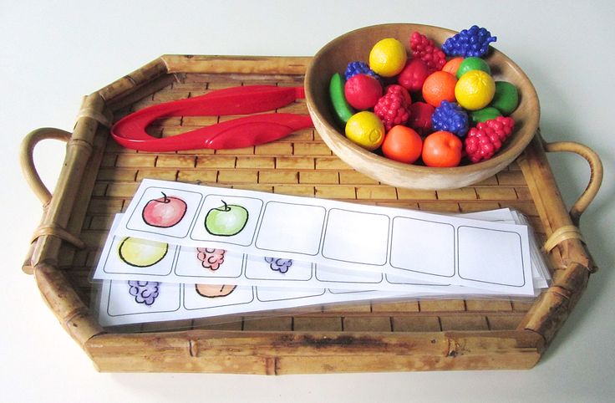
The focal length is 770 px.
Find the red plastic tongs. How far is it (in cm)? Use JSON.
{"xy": [218, 130], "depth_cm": 56.7}
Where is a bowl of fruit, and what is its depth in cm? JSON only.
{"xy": [420, 104], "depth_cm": 55.3}
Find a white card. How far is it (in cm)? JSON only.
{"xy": [334, 237], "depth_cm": 51.6}
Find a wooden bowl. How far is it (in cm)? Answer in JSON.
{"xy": [390, 167], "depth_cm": 50.6}
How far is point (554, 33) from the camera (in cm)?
76.5
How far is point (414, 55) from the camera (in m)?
0.580
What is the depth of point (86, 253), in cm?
50.9
